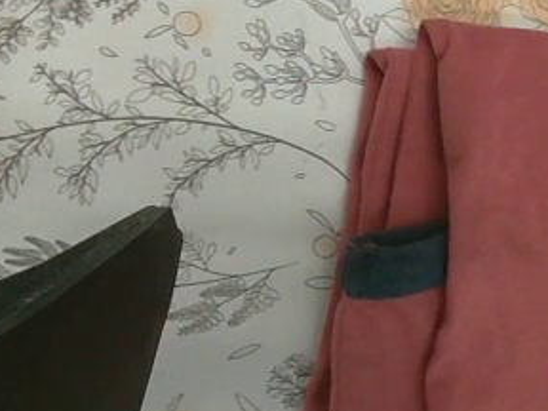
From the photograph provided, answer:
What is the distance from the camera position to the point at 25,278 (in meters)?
0.112

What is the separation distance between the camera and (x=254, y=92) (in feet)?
0.853

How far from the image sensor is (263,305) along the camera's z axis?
0.847 feet

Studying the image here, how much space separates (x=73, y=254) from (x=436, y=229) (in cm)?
13.8

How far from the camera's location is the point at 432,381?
0.241 meters

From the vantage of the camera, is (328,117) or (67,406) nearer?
(67,406)

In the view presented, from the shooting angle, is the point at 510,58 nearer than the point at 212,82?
Yes

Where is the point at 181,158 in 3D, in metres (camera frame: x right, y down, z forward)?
(-0.030, -0.016, 0.257)

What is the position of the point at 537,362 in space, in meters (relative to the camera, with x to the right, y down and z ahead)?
(0.088, 0.053, 0.246)

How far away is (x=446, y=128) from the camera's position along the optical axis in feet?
0.771

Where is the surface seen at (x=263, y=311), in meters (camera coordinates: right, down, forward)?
(-0.003, 0.035, 0.258)

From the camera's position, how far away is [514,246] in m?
0.232

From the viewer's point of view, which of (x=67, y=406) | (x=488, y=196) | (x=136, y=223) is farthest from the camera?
(x=488, y=196)

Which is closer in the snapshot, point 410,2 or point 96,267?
point 96,267

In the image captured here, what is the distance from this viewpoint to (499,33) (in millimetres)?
240

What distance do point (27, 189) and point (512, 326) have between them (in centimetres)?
16.3

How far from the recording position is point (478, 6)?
0.268 meters

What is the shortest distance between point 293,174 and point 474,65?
0.072m

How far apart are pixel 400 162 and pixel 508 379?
8.0 centimetres

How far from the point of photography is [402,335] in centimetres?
23.7

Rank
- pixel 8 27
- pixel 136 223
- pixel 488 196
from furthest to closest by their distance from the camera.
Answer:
pixel 8 27
pixel 488 196
pixel 136 223

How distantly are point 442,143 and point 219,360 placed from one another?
10.2 centimetres
